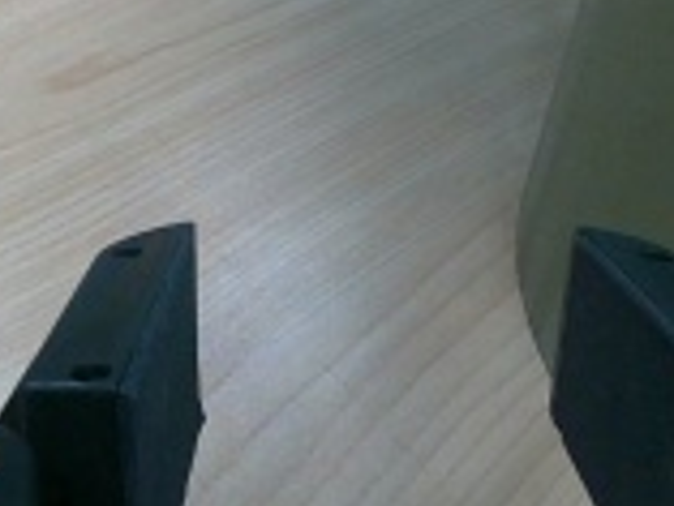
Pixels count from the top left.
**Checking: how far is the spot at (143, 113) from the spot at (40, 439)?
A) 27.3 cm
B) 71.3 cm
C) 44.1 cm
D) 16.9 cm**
D

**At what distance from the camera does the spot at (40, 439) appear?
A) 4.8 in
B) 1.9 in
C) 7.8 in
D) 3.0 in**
D

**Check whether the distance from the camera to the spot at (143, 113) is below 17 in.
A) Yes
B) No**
A

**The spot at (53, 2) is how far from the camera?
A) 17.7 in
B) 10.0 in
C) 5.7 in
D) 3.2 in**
B

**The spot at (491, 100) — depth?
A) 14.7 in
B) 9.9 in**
B

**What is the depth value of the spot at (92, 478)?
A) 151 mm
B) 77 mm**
B

